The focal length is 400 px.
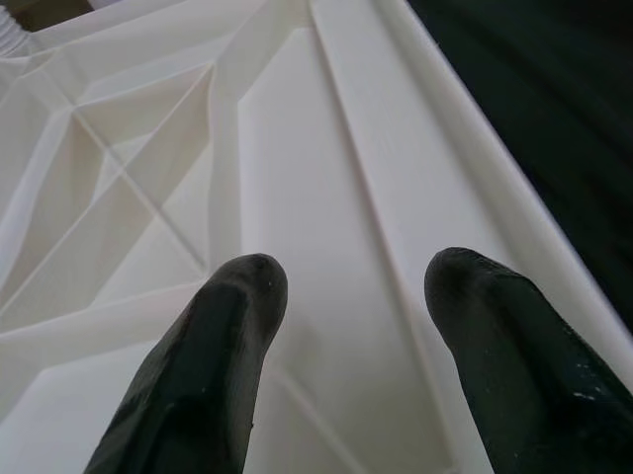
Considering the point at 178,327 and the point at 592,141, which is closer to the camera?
the point at 178,327

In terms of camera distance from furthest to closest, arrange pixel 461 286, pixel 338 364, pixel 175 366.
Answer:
pixel 338 364, pixel 461 286, pixel 175 366

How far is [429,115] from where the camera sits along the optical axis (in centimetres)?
17.3

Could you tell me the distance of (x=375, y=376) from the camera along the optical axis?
11.5 centimetres

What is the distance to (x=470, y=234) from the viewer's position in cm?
13.5

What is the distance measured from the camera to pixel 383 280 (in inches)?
5.37

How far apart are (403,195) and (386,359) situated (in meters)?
0.064

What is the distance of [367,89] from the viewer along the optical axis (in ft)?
0.626

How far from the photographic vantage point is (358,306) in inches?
5.25

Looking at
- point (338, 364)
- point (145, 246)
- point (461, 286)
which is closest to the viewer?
point (461, 286)

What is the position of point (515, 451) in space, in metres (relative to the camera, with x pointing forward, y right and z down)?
(0.065, 0.032, 0.035)

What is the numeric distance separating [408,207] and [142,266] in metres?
0.107

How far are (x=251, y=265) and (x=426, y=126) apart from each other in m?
0.113

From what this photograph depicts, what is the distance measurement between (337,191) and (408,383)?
0.273 feet

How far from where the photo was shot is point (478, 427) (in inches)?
3.18

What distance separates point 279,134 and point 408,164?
0.220 feet

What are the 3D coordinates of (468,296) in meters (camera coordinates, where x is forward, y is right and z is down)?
(0.079, 0.029, 0.012)

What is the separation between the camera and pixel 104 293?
156mm

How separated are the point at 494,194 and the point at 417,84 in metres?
0.072

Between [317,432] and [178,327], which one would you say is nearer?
[178,327]

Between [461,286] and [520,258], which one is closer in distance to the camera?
[461,286]

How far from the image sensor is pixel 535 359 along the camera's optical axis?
0.062 meters

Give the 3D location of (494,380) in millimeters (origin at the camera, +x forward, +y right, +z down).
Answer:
(72, 31, 26)
